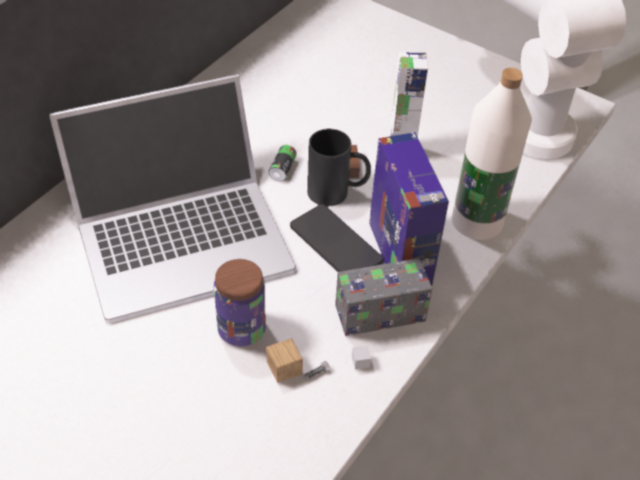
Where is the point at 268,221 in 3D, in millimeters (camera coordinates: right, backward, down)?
(-85, -1518, -31)

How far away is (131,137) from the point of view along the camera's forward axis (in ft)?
4.844

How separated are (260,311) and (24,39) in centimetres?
53.3

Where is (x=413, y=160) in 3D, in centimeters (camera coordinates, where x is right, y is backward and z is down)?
(13.9, -136.1, -11.8)

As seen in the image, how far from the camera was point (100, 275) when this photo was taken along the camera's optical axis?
1.430 metres

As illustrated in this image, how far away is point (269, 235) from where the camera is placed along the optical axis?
4.912 feet

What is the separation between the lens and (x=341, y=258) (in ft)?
4.838

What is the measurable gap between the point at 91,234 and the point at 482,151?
63.6 centimetres

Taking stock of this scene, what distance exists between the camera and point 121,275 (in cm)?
143.1

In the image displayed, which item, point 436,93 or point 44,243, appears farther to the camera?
point 436,93

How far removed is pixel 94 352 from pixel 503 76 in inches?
28.27

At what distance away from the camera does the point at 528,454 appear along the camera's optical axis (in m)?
2.168

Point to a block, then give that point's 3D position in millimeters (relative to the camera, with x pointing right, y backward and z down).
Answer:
[361, 357], at (60, -1331, 171)

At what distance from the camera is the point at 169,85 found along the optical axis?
171.8cm

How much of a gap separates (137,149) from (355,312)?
45.4cm

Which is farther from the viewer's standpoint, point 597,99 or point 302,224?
point 597,99

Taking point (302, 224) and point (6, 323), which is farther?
point (302, 224)

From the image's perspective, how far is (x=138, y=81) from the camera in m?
1.633
